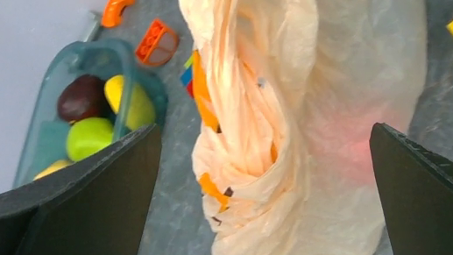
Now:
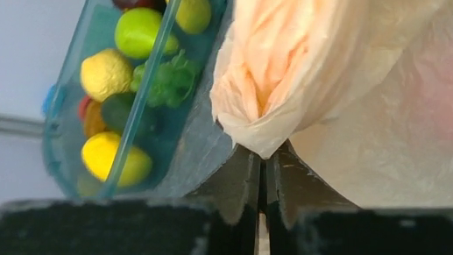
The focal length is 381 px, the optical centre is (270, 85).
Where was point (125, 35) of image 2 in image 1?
[77, 145]
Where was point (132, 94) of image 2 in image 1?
hidden
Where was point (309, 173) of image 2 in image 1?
on the gripper
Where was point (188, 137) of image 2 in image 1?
[152, 227]
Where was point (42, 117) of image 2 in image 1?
out of view
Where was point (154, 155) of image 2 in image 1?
hidden
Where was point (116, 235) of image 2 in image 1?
on the gripper
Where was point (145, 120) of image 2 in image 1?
hidden
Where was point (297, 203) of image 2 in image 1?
on the gripper
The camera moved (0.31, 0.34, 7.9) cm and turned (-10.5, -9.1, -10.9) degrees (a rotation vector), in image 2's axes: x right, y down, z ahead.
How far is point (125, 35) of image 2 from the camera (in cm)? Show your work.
Same point in image 1: (77, 145)
Lens distortion: small
Corrected for the turn = (77, 145) rotated by (10.5, 9.1, 10.9) degrees = (147, 44)
Disparity in x = 147 - 125 = 22 px
Pixels from centre = 147 - 270 = -123 px
Depth = (focal length × move right - pixels from centre × move ahead) / disparity = (381 × 0.31 - (-123) × 7.9) / 22 = (118.11 - (-971.7)) / 22 = 1089.81 / 22 = 49.5 cm
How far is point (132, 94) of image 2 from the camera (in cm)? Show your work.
Same point in image 1: hidden, so can't triangulate
Depth ≈ 50.9 cm
